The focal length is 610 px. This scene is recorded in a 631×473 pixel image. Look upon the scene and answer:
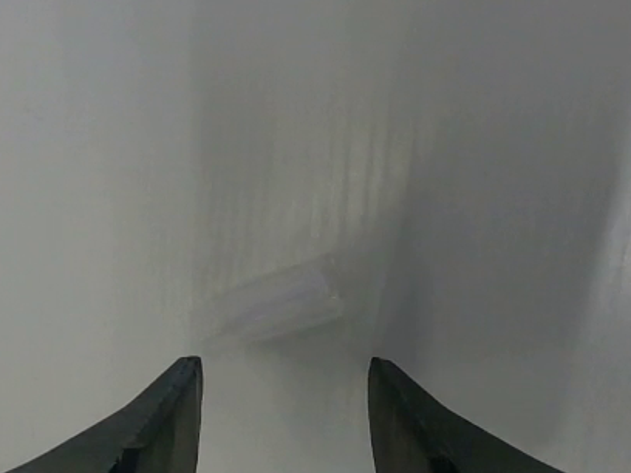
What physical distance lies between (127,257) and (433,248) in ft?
0.28

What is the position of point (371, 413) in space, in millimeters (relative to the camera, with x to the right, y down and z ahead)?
(13, 42, 140)

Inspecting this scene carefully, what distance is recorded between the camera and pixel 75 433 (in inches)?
7.59

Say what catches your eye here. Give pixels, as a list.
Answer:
- small clear pen cap (283, 302)

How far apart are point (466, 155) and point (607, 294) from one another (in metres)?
0.04

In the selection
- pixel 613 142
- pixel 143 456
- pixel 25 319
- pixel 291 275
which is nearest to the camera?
pixel 143 456

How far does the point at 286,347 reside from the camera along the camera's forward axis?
15.8 centimetres

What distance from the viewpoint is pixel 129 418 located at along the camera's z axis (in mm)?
100

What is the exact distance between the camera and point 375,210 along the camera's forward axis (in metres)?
0.14

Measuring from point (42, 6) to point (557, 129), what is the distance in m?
0.13

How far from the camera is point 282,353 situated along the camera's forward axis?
15.9 centimetres

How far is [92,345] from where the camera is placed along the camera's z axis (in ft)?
0.60

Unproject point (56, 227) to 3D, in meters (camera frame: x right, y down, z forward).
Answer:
(-0.077, -0.003, 0.177)

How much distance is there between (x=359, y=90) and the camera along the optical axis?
13.9cm

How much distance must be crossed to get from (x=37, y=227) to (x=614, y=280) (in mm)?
156

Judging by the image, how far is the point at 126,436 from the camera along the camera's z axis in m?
0.09

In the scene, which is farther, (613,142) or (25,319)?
(25,319)

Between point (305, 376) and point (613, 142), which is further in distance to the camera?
point (305, 376)
